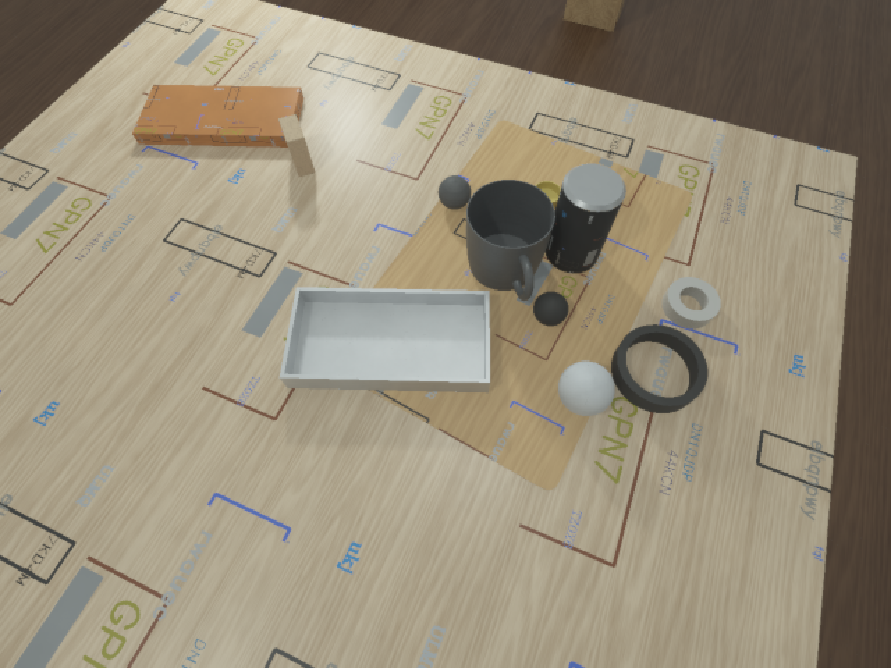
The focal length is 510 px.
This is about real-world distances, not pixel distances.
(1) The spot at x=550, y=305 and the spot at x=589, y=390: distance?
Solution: about 0.110 m
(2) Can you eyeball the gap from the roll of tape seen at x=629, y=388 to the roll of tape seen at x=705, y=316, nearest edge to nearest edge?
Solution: about 0.023 m
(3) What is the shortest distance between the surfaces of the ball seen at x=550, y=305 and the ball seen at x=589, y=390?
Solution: about 0.055 m
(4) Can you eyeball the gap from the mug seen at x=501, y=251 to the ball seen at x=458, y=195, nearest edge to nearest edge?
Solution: about 0.045 m
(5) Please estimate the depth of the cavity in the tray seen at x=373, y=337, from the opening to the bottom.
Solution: about 0.026 m
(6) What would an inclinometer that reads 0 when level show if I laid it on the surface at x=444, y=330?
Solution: about 0°
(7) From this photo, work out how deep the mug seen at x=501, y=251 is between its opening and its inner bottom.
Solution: about 0.089 m
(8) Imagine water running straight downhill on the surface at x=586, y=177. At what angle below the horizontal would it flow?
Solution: about 0°
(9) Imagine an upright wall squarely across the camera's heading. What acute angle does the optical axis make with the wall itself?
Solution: about 27°
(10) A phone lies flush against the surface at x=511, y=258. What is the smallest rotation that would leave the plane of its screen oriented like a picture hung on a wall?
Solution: about 1°
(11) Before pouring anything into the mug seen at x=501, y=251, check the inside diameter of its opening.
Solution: about 0.093 m
